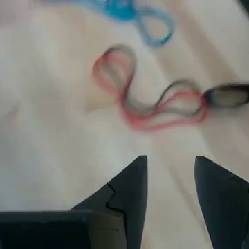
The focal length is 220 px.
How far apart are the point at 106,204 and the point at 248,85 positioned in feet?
0.68

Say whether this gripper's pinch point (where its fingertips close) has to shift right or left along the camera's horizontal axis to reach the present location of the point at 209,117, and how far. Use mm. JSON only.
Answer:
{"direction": "right", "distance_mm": 63}

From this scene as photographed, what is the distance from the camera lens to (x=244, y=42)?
252mm

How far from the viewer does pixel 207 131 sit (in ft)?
0.71

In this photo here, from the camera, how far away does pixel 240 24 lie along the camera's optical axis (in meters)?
0.26

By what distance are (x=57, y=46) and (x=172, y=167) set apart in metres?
0.17

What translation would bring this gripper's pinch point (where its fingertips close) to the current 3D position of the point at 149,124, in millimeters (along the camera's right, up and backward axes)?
(1, 20, -108)

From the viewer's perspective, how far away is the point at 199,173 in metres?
0.09

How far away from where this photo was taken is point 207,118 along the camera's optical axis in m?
0.22

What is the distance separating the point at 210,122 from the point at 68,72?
15.0cm

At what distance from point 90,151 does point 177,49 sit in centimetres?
14.4

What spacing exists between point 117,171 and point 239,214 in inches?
5.74

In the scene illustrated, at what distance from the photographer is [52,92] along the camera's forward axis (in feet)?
0.72

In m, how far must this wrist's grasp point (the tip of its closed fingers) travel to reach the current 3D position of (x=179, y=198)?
0.10

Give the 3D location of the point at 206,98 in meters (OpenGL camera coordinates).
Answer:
(0.084, 0.027, -0.222)

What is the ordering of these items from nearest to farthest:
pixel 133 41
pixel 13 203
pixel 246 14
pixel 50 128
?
pixel 13 203
pixel 50 128
pixel 133 41
pixel 246 14

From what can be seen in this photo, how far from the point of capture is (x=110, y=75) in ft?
0.75

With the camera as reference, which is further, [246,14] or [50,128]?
[246,14]

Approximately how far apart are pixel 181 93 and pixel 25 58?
0.16m

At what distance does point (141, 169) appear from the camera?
0.287 ft

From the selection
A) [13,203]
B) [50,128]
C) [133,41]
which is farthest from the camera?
[133,41]

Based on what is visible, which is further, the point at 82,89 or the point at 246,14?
the point at 246,14

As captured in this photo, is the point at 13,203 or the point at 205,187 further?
the point at 13,203

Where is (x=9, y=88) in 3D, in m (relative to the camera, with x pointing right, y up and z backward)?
(-0.105, 0.033, -0.220)

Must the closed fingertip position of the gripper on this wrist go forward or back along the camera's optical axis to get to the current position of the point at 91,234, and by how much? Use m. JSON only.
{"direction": "back", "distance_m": 0.071}

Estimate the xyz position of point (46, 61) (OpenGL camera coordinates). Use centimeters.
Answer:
(-7.6, 6.2, -23.1)

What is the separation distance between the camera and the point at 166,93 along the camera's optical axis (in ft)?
0.74
